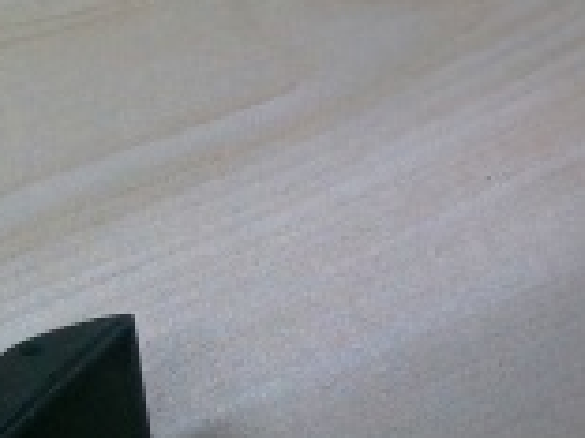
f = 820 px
In camera coordinates, the point at x=163, y=424 has a depth of 11 cm.
The point at x=541, y=376 lies at roughly 10 cm from the camera.
The depth of the point at x=144, y=91 is 14 cm.
The point at x=256, y=31 is at a depth of 14 cm.
The distance between the lens and the point at x=354, y=278 is 12 cm.
Measured from the camera, the point at x=313, y=121 is 13 cm away.
The distance between the lens and the point at x=421, y=297 is 11 cm.
